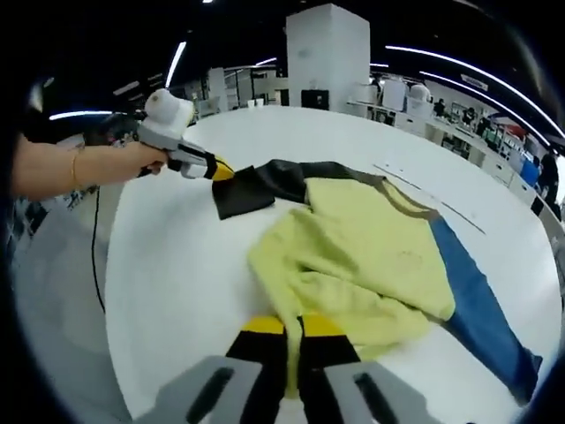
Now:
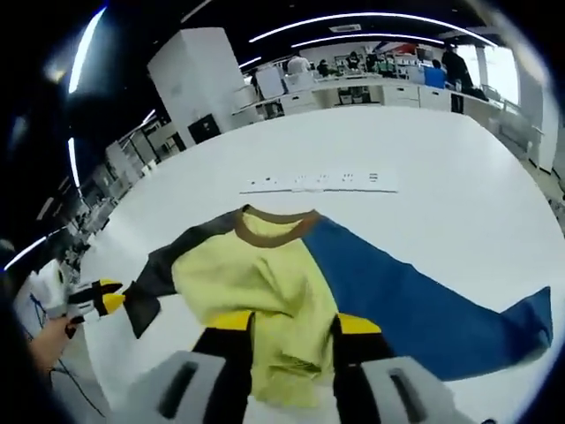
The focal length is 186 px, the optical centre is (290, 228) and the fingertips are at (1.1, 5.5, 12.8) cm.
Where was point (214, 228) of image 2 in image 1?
[356, 176]
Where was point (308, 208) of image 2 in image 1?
[431, 206]
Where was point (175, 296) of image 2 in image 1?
[295, 204]
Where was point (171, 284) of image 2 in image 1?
[299, 192]
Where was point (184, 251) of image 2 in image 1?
[323, 175]
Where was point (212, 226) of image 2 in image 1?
[354, 173]
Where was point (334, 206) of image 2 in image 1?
[446, 215]
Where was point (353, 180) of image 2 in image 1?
[460, 209]
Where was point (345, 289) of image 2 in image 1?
[451, 269]
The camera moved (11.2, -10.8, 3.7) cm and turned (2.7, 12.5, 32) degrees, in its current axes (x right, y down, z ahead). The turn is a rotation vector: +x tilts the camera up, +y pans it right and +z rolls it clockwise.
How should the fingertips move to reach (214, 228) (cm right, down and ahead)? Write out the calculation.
Match in image 1: (356, 176)
Lens distortion: too large to triangulate
Depth ≈ 29.3 cm
Right of the camera ≈ -12.6 cm
Down from the camera ≈ 0.0 cm
From the fingertips = (right, down, depth) - fingertips = (-12.6, 0.0, 29.3) - (1.1, 5.5, 12.8) = (-13.7, -5.5, 16.5) cm
Would the fingertips close on that exact spot? no
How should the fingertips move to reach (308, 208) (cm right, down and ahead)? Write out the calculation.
Match in image 1: (431, 206)
Lens distortion: too large to triangulate
Depth ≈ 27.5 cm
Right of the camera = (x - centre x) · depth / focal length = (308 - 290) · 27.5 / 186 = 2.7 cm
Down from the camera = (y - centre y) · depth / focal length = (208 - 228) · 27.5 / 186 = -3.0 cm
From the fingertips = (right, down, depth) - fingertips = (2.7, -3.0, 27.5) - (1.1, 5.5, 12.8) = (1.6, -8.5, 14.7) cm
Would the fingertips close on that exact spot? no
